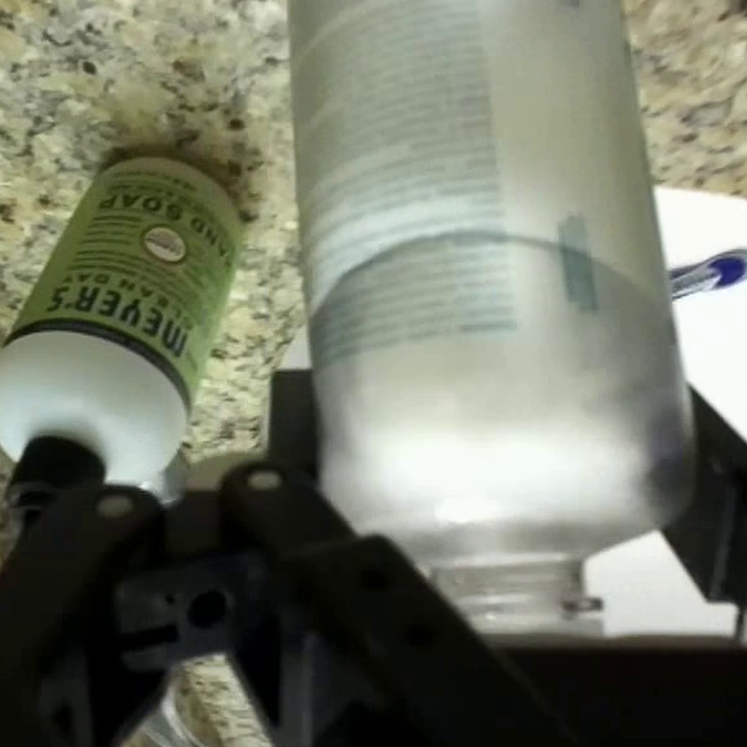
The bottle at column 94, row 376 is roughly 6 cm across.
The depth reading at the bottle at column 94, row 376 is 29 cm.
